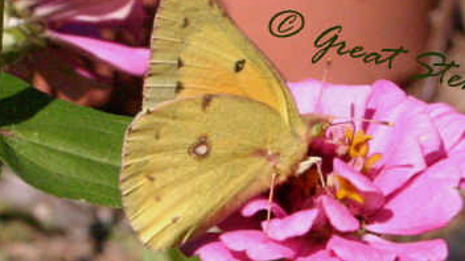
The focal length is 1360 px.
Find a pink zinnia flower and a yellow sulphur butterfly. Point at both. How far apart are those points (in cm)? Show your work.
Pink zinnia flower: at (358, 189), depth ≈ 23.5 cm
Yellow sulphur butterfly: at (205, 124), depth ≈ 25.7 cm
Offset in the image plane ≈ 3.0 cm
Depth offset = 25.7 − 23.5 = 2.2 cm
Distance = √(offset in the image plane² + depth offset²) = √(3.0² + 2.2²) = 3.7 cm
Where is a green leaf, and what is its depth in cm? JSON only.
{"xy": [56, 143], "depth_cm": 24.4}
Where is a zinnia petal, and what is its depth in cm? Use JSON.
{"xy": [107, 52], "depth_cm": 27.4}
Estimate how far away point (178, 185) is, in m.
0.256
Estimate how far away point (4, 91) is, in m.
0.249
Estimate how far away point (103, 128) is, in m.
0.252
